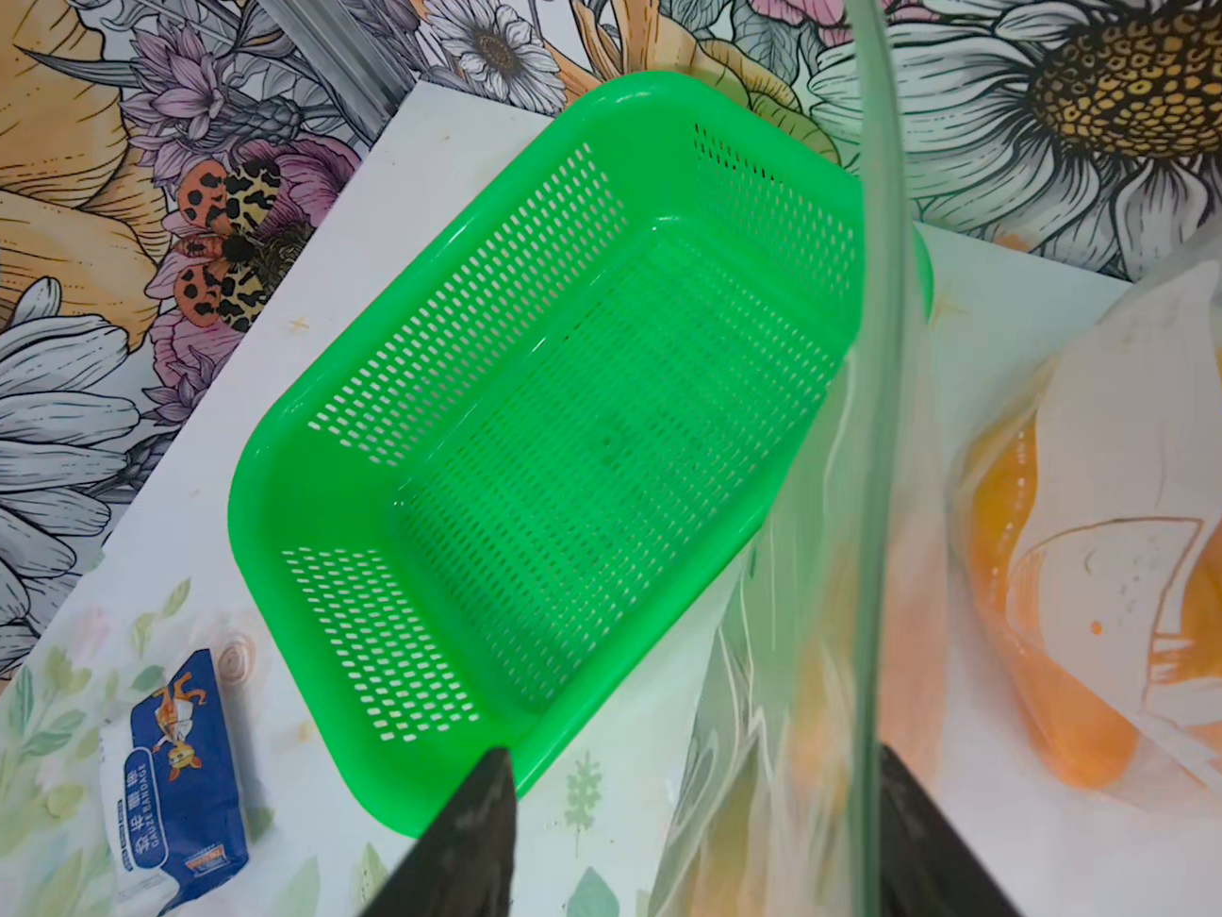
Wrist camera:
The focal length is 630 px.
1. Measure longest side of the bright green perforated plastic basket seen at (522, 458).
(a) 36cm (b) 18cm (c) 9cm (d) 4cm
(a)
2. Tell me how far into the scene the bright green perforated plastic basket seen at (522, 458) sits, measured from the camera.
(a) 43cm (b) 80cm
(a)
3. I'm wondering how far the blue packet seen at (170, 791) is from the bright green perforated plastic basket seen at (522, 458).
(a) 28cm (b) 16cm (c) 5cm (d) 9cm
(a)
